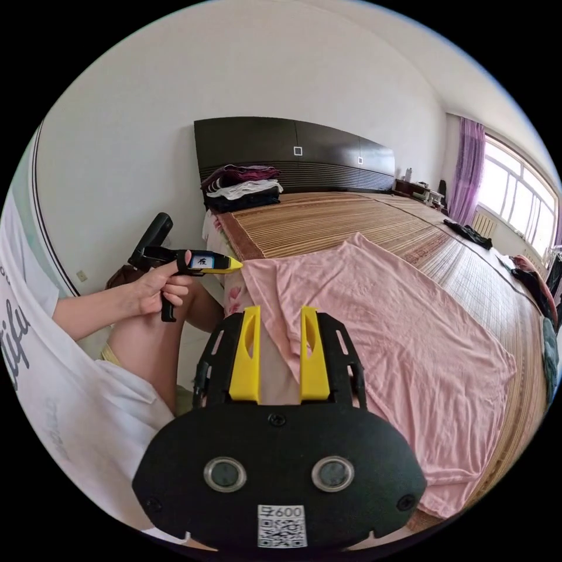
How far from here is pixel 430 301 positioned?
12.13 inches

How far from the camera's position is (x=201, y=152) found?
2.825 ft

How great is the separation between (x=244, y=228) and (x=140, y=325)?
0.489 m

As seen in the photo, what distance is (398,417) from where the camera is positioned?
0.504 ft

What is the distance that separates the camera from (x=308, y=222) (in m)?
0.665

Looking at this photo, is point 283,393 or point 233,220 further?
point 233,220

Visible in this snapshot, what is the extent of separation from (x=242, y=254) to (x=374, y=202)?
1.231 m

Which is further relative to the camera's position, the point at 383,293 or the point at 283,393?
the point at 383,293

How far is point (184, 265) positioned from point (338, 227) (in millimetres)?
603

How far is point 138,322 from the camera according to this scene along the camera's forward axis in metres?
0.295

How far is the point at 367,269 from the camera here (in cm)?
39.9

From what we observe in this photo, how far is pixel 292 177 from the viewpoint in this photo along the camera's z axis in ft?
4.022

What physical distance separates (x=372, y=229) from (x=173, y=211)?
1416 mm

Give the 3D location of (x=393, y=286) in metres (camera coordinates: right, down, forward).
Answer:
(0.272, -0.007, 0.348)

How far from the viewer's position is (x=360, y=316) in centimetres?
28.7

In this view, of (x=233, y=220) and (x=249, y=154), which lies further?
(x=249, y=154)

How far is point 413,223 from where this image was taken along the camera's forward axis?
2.513 ft

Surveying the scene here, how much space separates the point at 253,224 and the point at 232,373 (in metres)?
0.658

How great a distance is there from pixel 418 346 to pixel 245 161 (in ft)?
4.683

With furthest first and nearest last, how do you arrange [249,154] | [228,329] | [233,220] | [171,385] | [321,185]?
[321,185] > [249,154] > [233,220] > [171,385] > [228,329]

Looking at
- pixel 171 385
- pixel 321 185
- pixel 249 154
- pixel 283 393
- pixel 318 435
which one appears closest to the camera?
pixel 318 435

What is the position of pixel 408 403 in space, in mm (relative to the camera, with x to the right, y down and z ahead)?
(186, 167, 164)

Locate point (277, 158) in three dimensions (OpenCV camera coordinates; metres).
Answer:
(-0.033, -1.051, 1.092)
